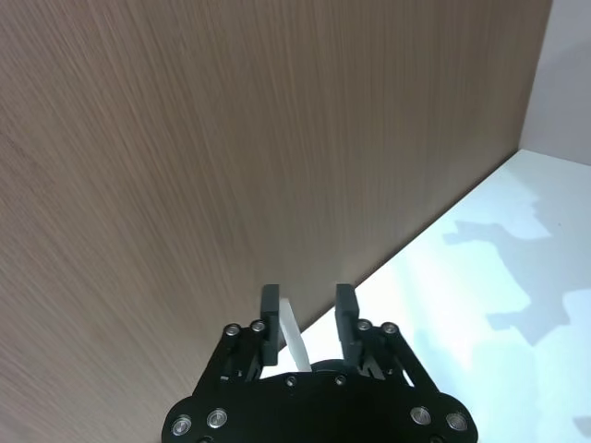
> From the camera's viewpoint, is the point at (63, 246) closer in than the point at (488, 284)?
Yes
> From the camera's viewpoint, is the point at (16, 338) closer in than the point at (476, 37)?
Yes
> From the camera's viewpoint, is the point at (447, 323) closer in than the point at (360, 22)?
No
